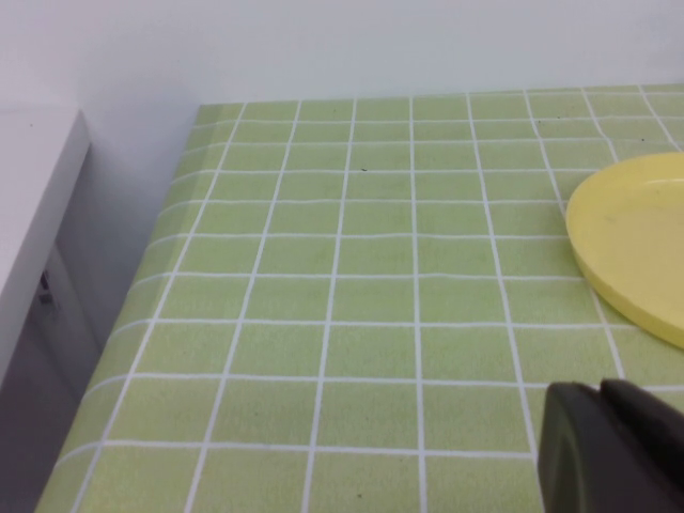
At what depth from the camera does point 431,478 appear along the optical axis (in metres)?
0.290

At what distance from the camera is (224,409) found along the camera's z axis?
32.5 cm

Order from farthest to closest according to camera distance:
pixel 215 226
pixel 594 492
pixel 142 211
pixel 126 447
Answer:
pixel 142 211 > pixel 215 226 > pixel 126 447 > pixel 594 492

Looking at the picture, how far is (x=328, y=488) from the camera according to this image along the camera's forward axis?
288 mm

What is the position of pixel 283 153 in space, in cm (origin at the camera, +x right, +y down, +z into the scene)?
(-4.4, -9.1, 52.3)

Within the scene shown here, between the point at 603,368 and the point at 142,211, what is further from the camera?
the point at 142,211

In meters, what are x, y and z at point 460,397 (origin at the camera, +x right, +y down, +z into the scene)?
(0.061, 0.066, 0.324)

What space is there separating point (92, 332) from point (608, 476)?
704 mm

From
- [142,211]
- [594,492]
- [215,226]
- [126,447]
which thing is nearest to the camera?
[594,492]

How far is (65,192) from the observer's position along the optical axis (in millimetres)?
547

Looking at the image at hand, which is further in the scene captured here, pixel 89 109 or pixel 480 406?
pixel 89 109

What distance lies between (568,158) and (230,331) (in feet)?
0.954

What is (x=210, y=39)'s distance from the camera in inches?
21.69

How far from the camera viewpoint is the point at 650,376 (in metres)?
0.327

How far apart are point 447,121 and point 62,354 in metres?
0.461

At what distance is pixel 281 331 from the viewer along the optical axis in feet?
1.202

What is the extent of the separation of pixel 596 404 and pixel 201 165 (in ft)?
1.488

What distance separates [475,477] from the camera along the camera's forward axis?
289 mm

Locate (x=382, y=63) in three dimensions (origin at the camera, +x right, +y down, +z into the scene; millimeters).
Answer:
(38, -175, 562)

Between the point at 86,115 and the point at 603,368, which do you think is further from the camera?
the point at 86,115

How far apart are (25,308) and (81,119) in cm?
22.8

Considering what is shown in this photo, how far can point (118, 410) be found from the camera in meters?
0.329

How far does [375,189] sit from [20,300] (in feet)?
0.845
